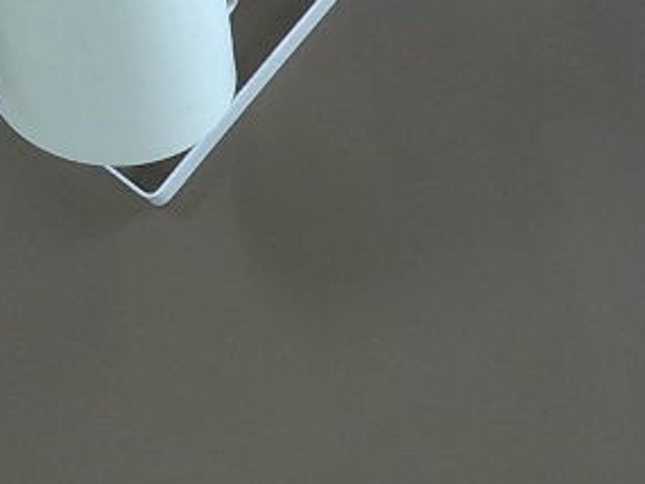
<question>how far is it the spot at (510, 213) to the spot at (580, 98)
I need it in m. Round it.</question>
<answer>Straight line: 0.06 m.</answer>
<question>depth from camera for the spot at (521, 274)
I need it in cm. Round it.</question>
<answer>Approximately 41 cm.</answer>
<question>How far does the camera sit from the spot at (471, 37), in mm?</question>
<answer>Somewhere near 437 mm.</answer>
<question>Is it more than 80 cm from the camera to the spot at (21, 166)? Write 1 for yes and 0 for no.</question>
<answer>0</answer>
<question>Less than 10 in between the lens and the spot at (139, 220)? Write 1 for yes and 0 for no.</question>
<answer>0</answer>
